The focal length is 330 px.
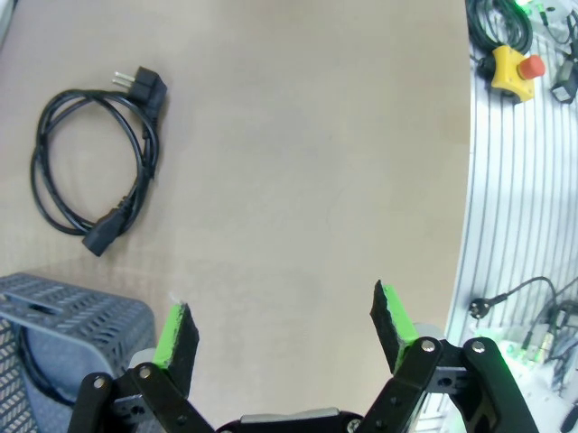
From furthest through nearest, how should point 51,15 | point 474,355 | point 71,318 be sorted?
point 51,15
point 71,318
point 474,355

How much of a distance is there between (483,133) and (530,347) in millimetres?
388

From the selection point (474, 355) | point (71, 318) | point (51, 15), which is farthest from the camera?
point (51, 15)

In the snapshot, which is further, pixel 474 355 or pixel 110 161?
pixel 110 161

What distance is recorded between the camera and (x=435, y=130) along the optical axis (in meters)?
0.312

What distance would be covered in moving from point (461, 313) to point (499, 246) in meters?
0.131

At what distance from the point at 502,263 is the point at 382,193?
0.341 m

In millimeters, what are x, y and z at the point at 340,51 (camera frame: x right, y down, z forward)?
(50, -172, 299)

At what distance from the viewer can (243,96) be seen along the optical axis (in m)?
0.295

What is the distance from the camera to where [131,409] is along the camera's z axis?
84 millimetres

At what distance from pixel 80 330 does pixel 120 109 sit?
21.2 cm

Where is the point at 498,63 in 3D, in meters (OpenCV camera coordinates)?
(0.345, -0.263, 0.422)

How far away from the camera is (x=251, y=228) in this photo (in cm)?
30.5

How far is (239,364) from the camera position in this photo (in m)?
0.314

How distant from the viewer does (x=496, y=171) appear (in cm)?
47.1

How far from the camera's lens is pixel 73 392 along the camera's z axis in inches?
11.78

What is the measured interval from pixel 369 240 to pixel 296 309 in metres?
0.099

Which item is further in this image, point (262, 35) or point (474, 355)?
point (262, 35)

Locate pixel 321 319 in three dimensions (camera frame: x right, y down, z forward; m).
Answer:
(0.032, 0.098, 0.316)

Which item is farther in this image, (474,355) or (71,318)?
(71,318)

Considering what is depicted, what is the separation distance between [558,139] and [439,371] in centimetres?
66.3

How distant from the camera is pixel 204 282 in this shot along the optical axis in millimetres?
305

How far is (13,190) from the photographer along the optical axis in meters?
0.281
